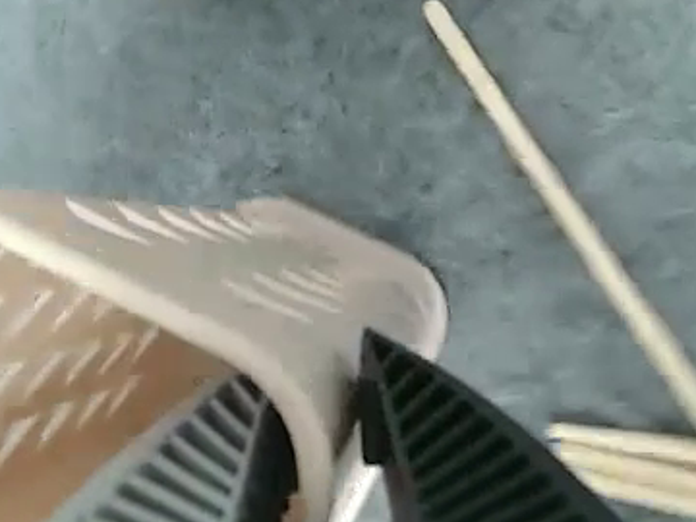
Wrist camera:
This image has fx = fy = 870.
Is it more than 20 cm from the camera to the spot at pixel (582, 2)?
Yes
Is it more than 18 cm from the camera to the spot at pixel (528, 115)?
Yes
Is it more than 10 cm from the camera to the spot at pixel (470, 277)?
Yes
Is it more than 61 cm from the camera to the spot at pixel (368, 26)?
No
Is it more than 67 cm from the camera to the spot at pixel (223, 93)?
No
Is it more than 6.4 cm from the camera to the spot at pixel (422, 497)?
Yes
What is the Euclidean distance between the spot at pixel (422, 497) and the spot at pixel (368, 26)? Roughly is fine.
Around 19 cm
